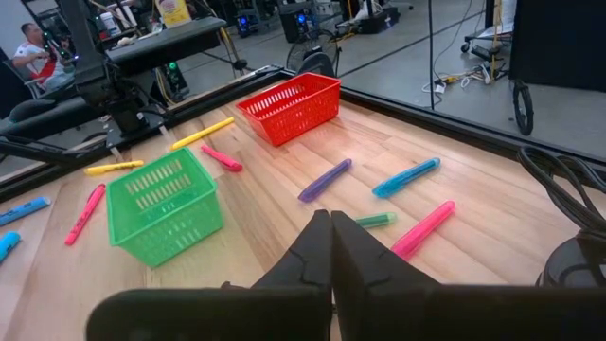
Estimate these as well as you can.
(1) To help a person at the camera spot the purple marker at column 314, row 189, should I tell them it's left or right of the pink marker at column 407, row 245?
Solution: Left
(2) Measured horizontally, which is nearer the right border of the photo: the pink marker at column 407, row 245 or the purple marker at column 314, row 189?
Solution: The pink marker
